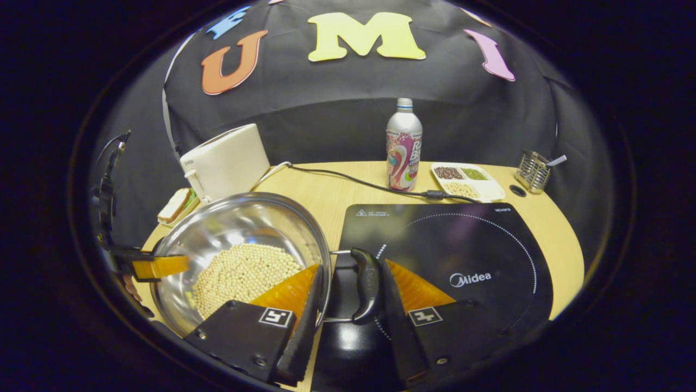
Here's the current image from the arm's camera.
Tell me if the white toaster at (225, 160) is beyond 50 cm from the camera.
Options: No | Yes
No

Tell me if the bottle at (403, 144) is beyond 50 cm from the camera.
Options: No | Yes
No

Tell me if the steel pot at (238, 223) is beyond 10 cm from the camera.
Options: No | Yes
Yes

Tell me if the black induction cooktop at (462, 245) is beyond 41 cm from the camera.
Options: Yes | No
No

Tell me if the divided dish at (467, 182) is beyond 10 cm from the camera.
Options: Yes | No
Yes

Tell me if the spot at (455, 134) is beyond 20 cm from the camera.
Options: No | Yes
Yes

